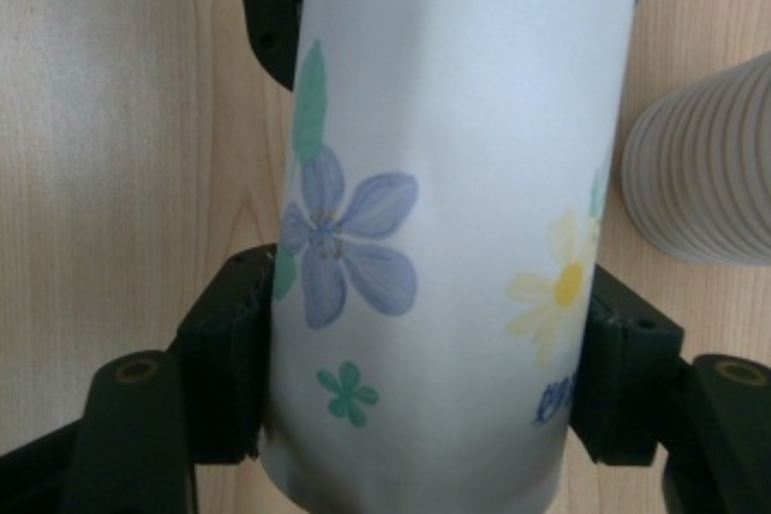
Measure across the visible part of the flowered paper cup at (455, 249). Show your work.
Physical size ~ 4.5 cm
Endpoints: (282, 231), (593, 264)
Size in the image = sqrt((593 - 282)**2 + (264 - 231)**2) = 313 px
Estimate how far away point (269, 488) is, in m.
0.177
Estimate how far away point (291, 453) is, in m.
0.074
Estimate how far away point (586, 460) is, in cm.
19.1
